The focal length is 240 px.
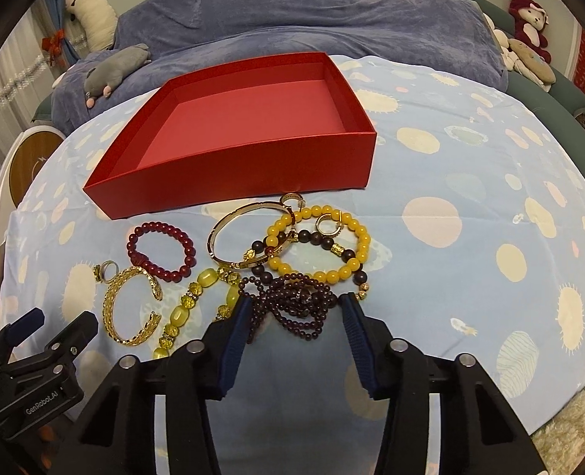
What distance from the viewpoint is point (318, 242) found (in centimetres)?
15.2

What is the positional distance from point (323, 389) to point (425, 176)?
180 mm

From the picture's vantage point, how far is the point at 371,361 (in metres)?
0.07

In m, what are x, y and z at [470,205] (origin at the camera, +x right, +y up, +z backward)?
(0.148, 0.028, -0.157)

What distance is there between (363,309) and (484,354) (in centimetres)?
8.9

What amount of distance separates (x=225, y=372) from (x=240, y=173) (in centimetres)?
12.6

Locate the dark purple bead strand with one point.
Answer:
(296,303)

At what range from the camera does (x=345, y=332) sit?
0.12m

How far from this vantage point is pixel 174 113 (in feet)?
0.96

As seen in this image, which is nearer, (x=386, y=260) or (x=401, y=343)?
(x=401, y=343)

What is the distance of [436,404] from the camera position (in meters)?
0.09

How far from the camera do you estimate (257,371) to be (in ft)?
0.38

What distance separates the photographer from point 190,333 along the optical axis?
0.13m

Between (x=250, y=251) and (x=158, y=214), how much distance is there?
0.10m

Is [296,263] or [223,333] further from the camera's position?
[296,263]

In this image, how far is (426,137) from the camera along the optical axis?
0.21 metres

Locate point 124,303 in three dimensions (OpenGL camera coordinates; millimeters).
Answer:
(-127, -49, -143)

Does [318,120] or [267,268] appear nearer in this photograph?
[267,268]
